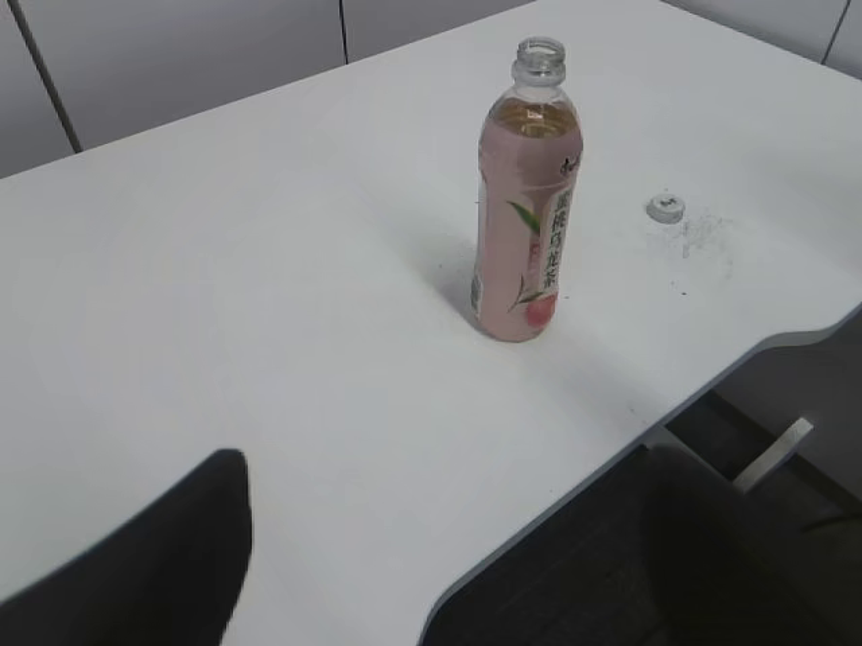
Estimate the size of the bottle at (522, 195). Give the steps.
Physical size ≈ 16.2 cm
Edge pixels: (498, 338), (549, 39)
Size in the image = √((549 - 498)² + (338 - 39)²) = 303 px
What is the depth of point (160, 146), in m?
0.53
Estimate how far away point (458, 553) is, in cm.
29.6
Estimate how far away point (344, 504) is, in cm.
31.2
